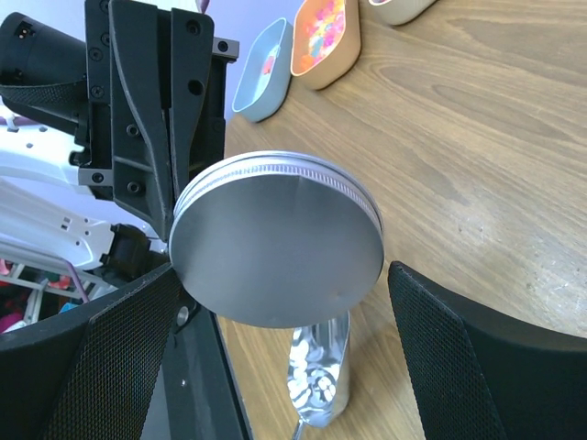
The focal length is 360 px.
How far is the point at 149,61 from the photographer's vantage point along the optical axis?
0.169 meters

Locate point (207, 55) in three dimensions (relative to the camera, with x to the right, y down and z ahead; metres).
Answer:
(-0.045, -0.084, 0.181)

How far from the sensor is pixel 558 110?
0.280 metres

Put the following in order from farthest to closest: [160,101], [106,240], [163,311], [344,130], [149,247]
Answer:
[149,247], [106,240], [344,130], [160,101], [163,311]

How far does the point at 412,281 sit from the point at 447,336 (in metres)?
0.030

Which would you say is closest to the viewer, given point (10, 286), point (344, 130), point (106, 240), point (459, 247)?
point (459, 247)

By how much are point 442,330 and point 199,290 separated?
0.093 m

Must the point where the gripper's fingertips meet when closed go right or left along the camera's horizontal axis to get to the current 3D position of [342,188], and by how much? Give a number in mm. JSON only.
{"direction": "right", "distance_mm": 21}

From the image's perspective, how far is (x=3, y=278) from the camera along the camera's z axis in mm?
2100

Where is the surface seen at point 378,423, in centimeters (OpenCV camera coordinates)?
(6.6, 16.2, 28.8)

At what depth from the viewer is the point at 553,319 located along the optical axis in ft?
0.763

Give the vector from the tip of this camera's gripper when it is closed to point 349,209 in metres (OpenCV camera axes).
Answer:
(0.024, -0.024, -0.028)

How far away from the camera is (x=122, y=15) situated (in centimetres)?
16.7

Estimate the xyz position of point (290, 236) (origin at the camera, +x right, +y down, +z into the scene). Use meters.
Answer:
(-0.002, 0.005, 0.126)

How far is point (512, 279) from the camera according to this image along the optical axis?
0.259 meters

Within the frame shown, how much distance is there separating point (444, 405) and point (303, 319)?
0.072 m

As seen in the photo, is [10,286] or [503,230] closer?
[503,230]

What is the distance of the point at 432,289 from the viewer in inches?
4.28

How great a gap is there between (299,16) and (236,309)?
58.1 cm

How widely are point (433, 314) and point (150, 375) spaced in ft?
0.303

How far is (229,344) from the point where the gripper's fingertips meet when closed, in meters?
0.351

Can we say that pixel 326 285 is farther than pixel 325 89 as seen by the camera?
No

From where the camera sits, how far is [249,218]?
12.2cm

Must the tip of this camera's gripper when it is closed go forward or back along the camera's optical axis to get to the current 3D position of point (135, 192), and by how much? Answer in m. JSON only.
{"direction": "forward", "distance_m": 0.043}

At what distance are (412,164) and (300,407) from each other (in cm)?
25.0

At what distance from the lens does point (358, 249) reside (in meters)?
0.132
